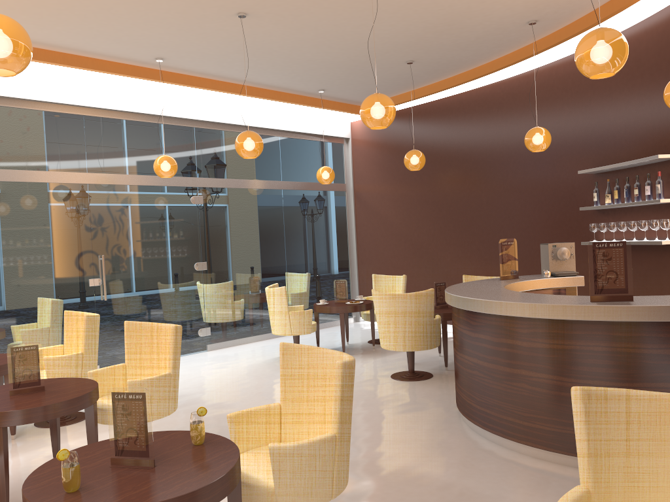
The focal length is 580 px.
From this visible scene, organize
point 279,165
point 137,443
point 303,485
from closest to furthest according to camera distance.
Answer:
point 137,443 → point 303,485 → point 279,165

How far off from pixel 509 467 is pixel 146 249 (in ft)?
19.4

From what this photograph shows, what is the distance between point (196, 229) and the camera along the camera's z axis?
8733 millimetres

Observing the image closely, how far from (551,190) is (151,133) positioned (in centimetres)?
561

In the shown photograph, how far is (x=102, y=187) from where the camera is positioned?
775 cm

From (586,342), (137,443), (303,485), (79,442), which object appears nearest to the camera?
(137,443)

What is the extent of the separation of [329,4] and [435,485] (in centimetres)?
465

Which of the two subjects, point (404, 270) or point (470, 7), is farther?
point (404, 270)

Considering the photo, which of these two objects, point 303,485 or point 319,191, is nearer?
point 303,485

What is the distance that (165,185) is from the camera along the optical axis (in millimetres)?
8388

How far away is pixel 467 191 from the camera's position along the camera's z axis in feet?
29.9

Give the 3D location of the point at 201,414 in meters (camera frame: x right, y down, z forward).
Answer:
(-0.62, 0.76, 2.69)

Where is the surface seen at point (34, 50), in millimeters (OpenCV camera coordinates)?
(-3474, -2317, 6704)

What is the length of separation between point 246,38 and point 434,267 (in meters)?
4.85

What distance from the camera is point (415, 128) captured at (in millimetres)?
9878

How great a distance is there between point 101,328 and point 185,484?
6004 millimetres

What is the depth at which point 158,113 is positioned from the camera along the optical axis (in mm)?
8242

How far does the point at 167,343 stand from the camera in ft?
15.4

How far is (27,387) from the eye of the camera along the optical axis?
3.88 metres

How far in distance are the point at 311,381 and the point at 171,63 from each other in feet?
18.6

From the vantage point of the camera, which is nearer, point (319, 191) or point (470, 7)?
point (470, 7)

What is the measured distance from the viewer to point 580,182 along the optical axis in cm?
737

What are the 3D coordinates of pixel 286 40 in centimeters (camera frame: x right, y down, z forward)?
(-57, -251, 693)
